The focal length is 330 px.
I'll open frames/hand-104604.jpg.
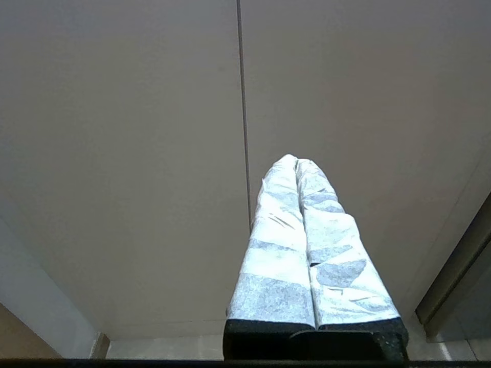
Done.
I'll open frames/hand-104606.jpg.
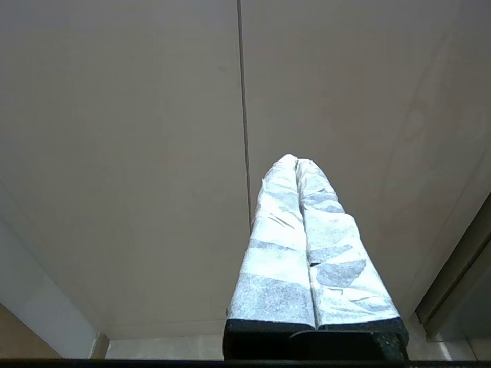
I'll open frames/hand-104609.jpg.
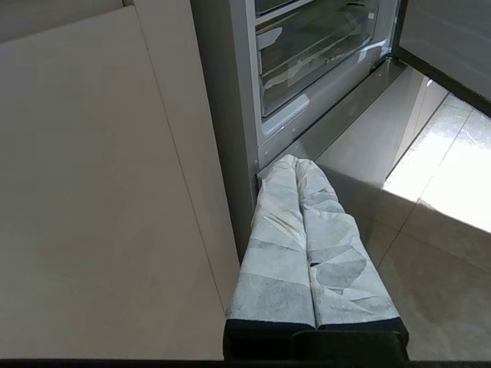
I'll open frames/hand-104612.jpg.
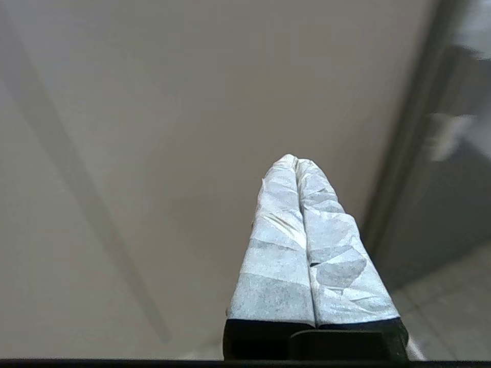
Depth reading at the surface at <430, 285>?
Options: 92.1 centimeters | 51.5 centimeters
92.1 centimeters

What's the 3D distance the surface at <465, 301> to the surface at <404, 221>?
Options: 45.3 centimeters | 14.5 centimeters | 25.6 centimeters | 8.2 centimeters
45.3 centimeters

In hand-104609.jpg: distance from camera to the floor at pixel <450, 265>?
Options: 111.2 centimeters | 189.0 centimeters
111.2 centimeters

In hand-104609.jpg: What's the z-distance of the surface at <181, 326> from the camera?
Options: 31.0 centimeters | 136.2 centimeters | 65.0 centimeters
65.0 centimeters

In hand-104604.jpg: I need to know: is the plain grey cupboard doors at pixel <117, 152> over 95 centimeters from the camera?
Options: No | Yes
No

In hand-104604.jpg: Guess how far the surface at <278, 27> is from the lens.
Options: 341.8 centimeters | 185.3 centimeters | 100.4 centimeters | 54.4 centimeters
54.4 centimeters

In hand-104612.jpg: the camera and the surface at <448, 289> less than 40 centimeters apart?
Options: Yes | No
No

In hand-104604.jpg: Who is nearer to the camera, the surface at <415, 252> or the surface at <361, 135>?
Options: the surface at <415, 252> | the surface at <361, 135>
the surface at <361, 135>

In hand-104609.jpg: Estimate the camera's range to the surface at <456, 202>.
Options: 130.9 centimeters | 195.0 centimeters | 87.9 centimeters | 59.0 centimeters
130.9 centimeters

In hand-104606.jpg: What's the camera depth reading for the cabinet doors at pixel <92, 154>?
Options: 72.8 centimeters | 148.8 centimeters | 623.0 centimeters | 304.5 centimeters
72.8 centimeters

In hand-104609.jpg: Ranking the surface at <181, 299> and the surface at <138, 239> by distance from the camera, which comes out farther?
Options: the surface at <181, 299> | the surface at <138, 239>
the surface at <181, 299>

